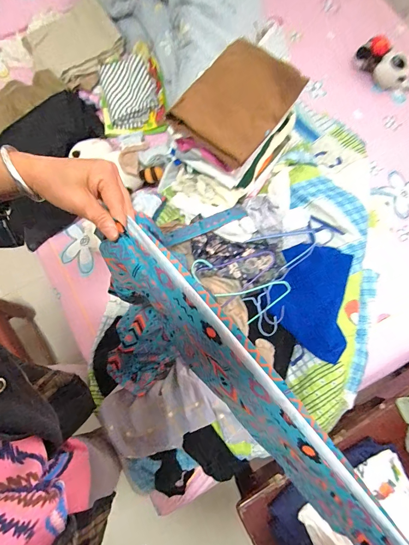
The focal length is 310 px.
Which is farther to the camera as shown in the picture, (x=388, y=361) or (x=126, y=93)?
(x=126, y=93)

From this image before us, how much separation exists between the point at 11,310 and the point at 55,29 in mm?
1052

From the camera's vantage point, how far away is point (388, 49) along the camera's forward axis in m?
1.01

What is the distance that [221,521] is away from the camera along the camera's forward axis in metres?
1.25

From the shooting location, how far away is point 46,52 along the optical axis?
1060mm

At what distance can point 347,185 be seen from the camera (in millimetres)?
886

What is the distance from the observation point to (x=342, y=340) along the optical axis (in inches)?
26.41

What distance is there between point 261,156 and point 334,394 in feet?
1.87

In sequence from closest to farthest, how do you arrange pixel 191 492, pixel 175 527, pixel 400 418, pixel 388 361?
pixel 400 418 < pixel 191 492 < pixel 388 361 < pixel 175 527

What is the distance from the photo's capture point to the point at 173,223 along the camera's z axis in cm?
75.9

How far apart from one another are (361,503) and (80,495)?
0.30m

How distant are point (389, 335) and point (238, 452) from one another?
0.52m

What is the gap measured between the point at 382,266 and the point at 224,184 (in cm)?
52.3

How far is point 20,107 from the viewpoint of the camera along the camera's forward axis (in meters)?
0.99

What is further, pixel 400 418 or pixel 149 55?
pixel 149 55

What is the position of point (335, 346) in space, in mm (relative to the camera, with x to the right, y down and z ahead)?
(288, 162, 671)

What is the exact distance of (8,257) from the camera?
4.113 feet

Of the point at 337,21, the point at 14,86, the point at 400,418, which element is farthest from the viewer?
the point at 337,21

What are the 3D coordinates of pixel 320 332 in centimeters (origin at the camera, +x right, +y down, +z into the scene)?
(26.8, 13.8, 70.3)

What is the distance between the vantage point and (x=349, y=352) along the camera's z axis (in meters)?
0.68

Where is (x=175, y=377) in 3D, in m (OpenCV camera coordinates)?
(-0.066, 0.242, 0.702)

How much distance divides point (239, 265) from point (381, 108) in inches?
31.93

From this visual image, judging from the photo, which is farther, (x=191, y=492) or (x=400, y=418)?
(x=191, y=492)
